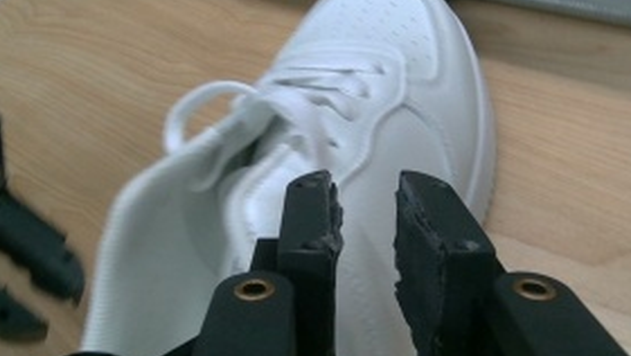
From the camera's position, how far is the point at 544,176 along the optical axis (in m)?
0.209

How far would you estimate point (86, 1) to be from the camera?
447 mm

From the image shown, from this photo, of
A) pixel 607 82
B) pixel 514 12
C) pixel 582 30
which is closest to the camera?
pixel 607 82

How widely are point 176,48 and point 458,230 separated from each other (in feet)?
1.049

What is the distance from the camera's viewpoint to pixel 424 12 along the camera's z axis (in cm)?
20.7

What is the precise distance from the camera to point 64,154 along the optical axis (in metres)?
0.333

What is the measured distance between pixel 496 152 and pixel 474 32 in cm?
8.3

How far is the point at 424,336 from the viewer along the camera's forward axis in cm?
8.1

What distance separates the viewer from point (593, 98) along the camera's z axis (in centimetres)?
22.2

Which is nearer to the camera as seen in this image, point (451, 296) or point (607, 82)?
point (451, 296)

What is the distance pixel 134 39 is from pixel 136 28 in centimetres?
1.4

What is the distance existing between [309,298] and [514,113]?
190 millimetres

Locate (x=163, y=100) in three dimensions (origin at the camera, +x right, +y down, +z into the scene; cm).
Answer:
(-10.1, -5.2, 32.9)

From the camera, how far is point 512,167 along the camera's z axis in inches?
8.54

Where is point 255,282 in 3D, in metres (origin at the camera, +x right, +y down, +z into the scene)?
(-0.009, 0.016, 0.073)

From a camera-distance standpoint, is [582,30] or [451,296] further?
[582,30]

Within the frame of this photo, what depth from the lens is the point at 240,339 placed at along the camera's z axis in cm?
6.2

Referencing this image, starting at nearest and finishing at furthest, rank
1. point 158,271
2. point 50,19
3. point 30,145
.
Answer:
1. point 158,271
2. point 30,145
3. point 50,19

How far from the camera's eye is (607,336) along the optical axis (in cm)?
6.0

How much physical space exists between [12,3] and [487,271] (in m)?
0.571

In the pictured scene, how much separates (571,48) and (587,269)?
0.118m

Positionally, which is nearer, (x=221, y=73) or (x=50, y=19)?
(x=221, y=73)

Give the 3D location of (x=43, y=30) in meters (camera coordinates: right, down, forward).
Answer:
(-0.243, -0.132, 0.444)
